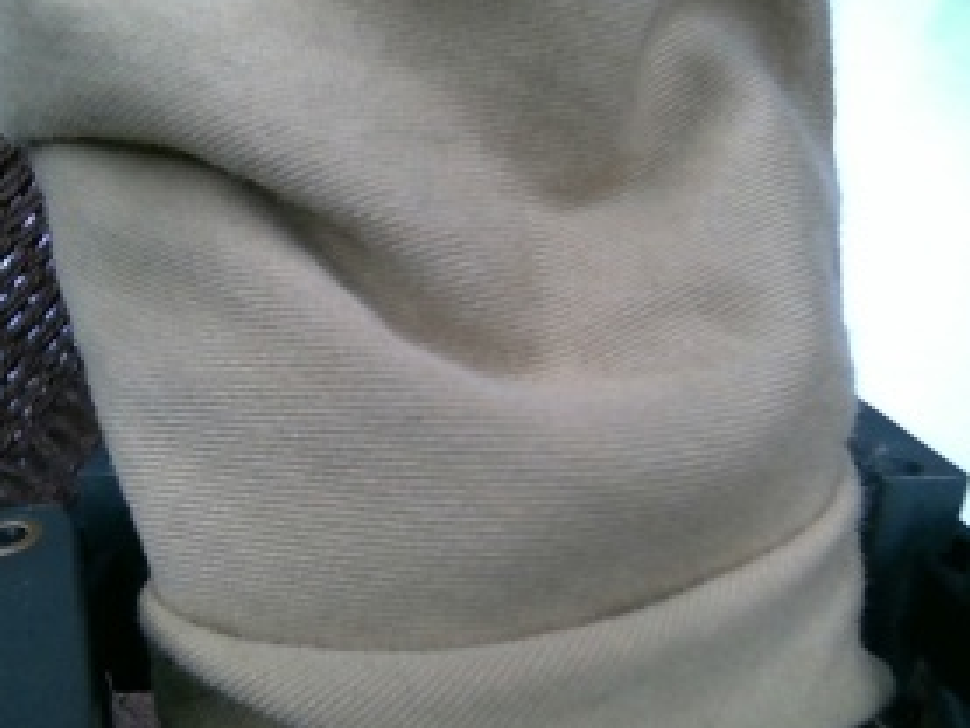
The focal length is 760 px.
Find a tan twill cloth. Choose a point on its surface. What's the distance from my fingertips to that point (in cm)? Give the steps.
Where the fingertips would meet: pixel (502, 395), depth ~ 11.2 cm
Tan twill cloth: pixel (446, 397), depth ~ 6.1 cm
Ahead = object depth - fingertip depth = 6.1 - 11.2 = -5.1 cm
Right of the fingertips ~ -0.9 cm
Down from the fingertips ~ -0.1 cm
Distance = sqrt(ahead**2 + right**2 + down**2) = sqrt((-5.1)**2 + (-0.9)**2 + (-0.1)**2) = 5.2 cm
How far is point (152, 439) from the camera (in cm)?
6.5
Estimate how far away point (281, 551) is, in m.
0.06
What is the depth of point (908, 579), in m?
0.08
